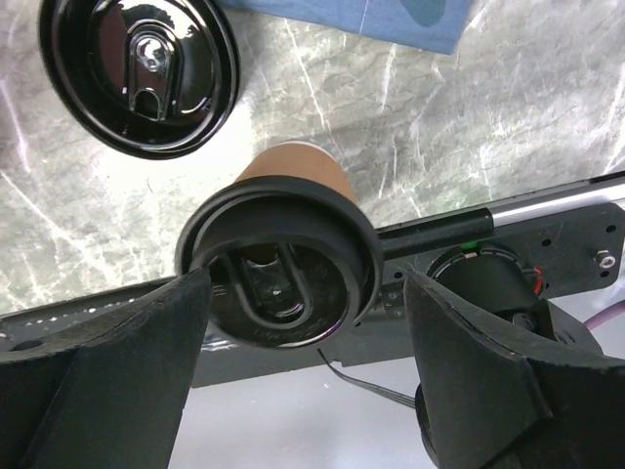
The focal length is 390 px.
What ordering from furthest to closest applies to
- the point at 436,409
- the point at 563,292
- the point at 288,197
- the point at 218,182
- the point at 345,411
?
the point at 345,411, the point at 563,292, the point at 218,182, the point at 288,197, the point at 436,409

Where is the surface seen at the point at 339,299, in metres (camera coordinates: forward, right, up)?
(0.148, 0.007, -0.026)

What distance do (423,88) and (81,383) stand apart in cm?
20.6

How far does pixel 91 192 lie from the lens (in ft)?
0.83

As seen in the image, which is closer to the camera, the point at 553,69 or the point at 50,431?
the point at 50,431

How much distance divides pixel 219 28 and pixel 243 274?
110 mm

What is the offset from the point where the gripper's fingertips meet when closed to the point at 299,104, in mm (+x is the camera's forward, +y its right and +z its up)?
(70, -7, 92)

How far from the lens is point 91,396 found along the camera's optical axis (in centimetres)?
7.4

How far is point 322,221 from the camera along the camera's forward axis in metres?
0.14

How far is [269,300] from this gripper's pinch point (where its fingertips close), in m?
0.02

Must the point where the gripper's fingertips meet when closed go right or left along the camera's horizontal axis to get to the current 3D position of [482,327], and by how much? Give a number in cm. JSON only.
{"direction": "right", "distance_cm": 4.3}

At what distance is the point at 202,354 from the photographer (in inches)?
13.11

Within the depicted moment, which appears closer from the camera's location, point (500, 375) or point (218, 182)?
point (500, 375)

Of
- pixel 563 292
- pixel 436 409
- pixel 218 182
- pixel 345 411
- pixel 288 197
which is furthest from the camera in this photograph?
pixel 345 411

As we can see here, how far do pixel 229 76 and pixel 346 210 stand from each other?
0.308 feet

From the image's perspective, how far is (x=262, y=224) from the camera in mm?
129

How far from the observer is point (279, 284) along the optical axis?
149 millimetres

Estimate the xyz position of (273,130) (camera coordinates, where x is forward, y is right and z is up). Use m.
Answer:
(0.228, -0.027, 0.061)

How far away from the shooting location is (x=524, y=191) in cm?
24.6

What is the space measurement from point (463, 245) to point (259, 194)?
6.79 inches

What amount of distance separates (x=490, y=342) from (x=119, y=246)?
0.884ft

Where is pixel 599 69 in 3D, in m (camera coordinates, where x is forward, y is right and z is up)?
(0.206, 0.152, 0.088)

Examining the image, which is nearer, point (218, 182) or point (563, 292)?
point (218, 182)

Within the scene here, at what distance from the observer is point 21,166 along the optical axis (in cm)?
24.4

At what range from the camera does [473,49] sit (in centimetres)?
20.1

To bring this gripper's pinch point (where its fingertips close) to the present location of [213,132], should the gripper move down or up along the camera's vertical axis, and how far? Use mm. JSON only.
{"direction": "up", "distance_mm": 70}

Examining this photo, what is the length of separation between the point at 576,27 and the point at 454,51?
0.202 feet
